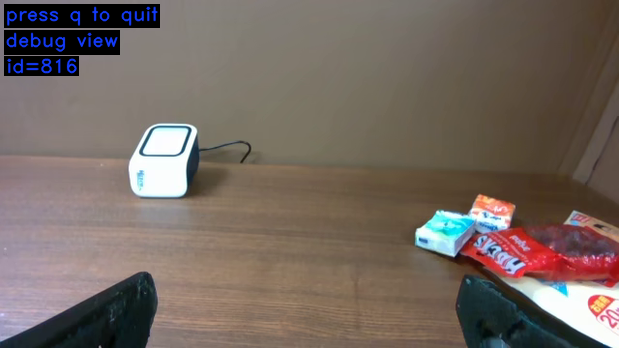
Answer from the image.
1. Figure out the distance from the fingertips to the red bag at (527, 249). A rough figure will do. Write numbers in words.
Thirty-five centimetres.
